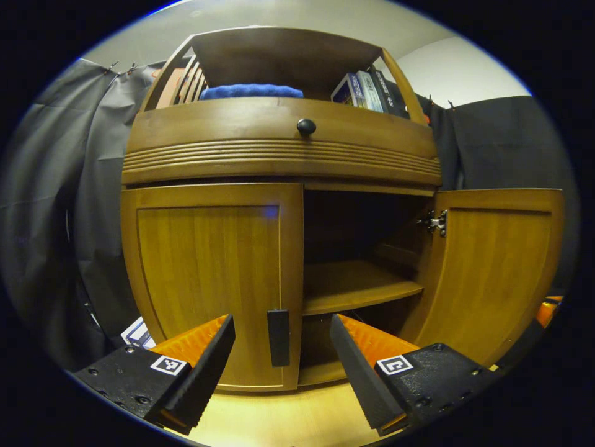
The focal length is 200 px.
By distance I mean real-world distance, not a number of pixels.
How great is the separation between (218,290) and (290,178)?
196 mm

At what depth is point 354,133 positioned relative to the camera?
0.26m

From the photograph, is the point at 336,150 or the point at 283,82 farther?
the point at 283,82

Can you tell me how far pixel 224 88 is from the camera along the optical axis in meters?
0.24

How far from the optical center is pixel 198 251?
0.761ft

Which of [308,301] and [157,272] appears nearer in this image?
[157,272]

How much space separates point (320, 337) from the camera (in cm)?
49.7

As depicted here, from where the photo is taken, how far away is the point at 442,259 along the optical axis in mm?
276

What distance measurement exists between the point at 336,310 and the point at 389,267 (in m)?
0.24

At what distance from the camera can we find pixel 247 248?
0.799ft

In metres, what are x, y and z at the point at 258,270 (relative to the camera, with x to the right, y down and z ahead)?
(-0.051, 0.071, 0.251)

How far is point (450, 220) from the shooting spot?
10.28 inches

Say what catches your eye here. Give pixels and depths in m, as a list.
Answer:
- dark round knob (306, 126): 0.227 m
- blue cloth (250, 92): 0.246 m
- shoe cabinet (281, 146): 0.235 m
- metal hinge (436, 222): 0.292 m
- wooden shelf (356, 285): 0.382 m

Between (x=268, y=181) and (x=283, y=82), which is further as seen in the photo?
(x=283, y=82)

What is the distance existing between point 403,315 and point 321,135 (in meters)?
0.46

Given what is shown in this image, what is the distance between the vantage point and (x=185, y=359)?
2.71 inches

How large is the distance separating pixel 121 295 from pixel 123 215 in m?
0.51

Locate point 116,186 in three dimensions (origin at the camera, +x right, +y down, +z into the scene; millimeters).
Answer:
(-574, -138, 425)
